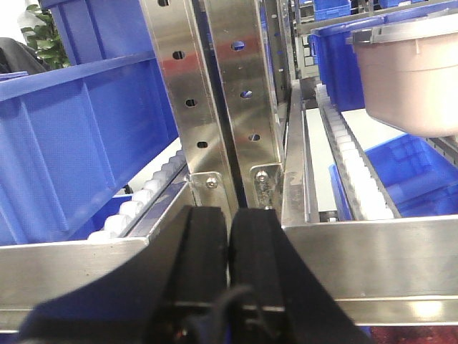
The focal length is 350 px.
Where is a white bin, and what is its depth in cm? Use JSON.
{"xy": [411, 79], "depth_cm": 44.3}
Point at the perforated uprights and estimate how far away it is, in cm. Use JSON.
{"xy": [231, 90], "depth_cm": 36.0}
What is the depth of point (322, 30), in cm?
68.3
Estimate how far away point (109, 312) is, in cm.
5.8
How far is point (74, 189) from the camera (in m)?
0.407
